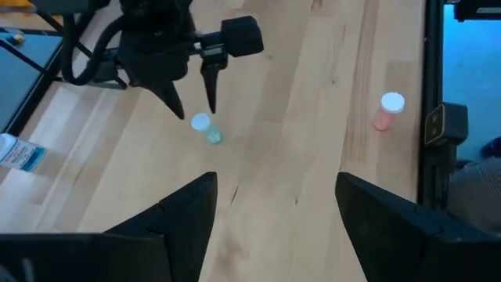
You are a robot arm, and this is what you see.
If the image were cropped to keep only x < width / 2, would the cap near (392, 100) be cut out?
Answer:
Yes
Suppose the cap near (392, 100) leans over sideways onto the small pale blue-green bottle near (202, 124). Which side of the cap near (392, 100) should be propped, left or right, camera's view?
Answer:
Left
